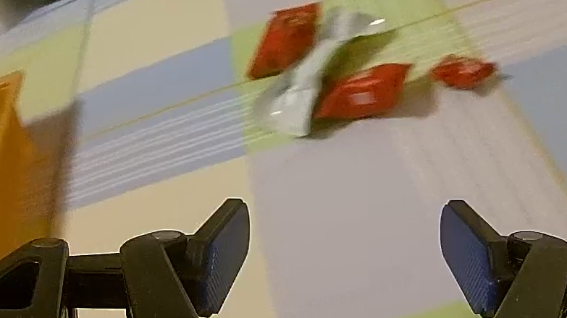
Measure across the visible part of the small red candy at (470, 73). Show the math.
Physical size ≈ 4.2 cm
Edges: (431, 69), (493, 76)
Apparent size = √((493 - 431)² + (76 - 69)²) = 62 px
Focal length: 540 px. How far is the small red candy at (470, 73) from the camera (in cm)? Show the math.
Depth = focal length × physical size / apparent size = 540 × 4.2 / 62 = 36.6 cm
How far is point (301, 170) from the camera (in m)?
0.35
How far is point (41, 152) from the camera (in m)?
0.44
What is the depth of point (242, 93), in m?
0.42
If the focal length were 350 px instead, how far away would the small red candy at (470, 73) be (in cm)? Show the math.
Depth = focal length × physical size / apparent size = 350 × 4.2 / 62 = 23.7 cm
